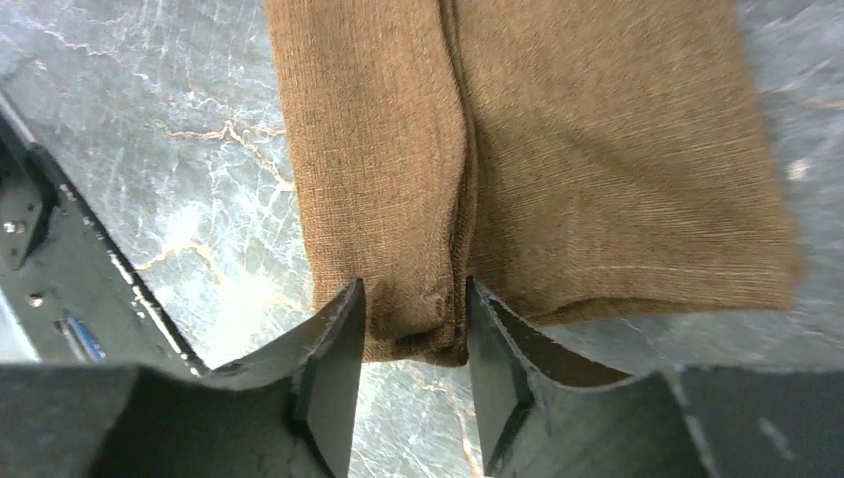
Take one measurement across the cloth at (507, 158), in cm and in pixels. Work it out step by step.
True size ~ 15.1 cm
Edge pixels: (296, 193), (759, 118)
Size in the image = sqrt((759 - 296)**2 + (193 - 118)**2) = 469 px
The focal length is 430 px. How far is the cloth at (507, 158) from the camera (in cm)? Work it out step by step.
Distance from the camera = focal length * true size / size in the image = 430 * 15.1 / 469 = 13.8 cm
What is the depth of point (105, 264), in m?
0.269
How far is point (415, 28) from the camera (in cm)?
15.7
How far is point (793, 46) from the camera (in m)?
0.117
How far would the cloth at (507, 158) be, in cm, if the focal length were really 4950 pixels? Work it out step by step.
Distance from the camera = focal length * true size / size in the image = 4950 * 15.1 / 469 = 159.4 cm
